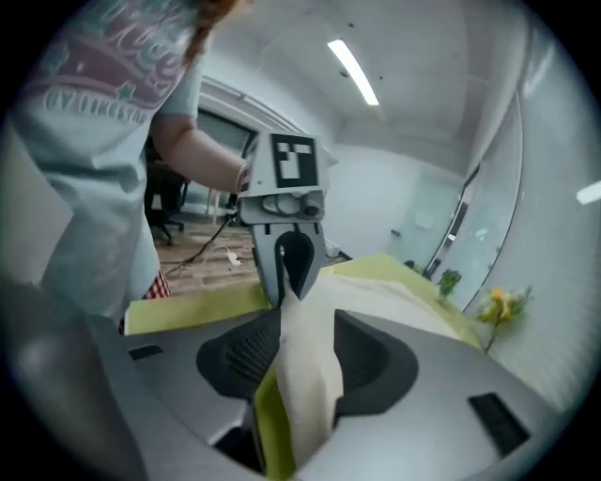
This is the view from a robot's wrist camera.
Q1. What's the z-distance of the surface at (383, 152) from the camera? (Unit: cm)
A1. 251.3 centimeters

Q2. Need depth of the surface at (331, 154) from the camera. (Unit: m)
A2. 3.118 meters

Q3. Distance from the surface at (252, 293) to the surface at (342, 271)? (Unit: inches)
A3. 10.6 inches

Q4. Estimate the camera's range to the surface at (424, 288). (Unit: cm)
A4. 54.6 centimeters

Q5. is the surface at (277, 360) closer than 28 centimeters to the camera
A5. yes

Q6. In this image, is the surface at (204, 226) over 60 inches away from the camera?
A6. yes

